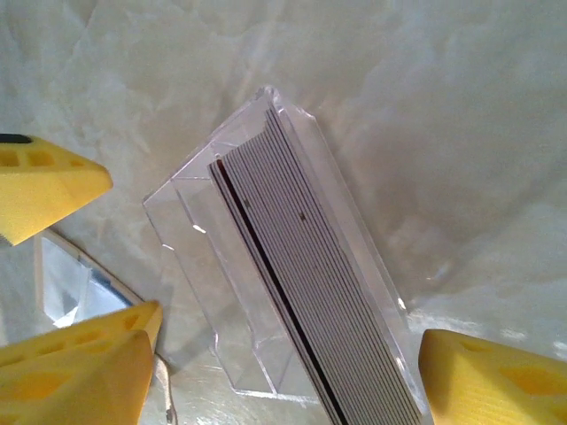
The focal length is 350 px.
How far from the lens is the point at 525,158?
0.122 m

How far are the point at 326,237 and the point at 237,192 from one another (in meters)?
0.025

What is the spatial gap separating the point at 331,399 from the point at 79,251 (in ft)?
0.923

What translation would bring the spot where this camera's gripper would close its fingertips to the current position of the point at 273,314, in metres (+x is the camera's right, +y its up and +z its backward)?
(-0.007, -0.022, -0.109)

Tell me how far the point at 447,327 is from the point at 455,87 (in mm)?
100

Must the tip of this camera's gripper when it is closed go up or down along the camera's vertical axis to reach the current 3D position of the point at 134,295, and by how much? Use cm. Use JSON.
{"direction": "down", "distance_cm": 2.7}

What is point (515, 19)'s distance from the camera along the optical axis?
114 mm

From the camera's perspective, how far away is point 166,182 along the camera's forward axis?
0.714 feet

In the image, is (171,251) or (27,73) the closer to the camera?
(171,251)

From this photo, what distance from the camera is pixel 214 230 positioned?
0.688 ft

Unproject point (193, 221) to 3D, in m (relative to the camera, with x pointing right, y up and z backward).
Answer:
(-0.056, -0.003, -0.216)

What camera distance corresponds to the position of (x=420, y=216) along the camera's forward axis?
0.479 feet

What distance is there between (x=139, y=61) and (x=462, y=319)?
22.0cm

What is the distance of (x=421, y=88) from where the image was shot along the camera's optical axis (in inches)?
5.25

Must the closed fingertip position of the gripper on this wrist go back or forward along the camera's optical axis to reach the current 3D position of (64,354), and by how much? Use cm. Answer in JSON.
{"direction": "back", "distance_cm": 1.7}

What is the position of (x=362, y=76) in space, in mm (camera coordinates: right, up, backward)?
(33, 58, -143)

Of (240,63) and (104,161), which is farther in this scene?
(104,161)

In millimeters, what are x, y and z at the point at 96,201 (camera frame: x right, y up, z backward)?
(-145, 11, -268)

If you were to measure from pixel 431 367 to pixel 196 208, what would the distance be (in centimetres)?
16.1

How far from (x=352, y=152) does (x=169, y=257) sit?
5.84 inches

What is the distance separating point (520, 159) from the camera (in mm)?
123

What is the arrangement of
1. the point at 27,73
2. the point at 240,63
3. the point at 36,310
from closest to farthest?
the point at 240,63, the point at 27,73, the point at 36,310

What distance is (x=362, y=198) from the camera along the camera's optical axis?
157mm

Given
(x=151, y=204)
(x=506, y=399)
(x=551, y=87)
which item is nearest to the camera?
(x=506, y=399)

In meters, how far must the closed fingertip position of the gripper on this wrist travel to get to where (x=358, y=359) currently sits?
0.020

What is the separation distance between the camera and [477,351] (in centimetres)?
7.6
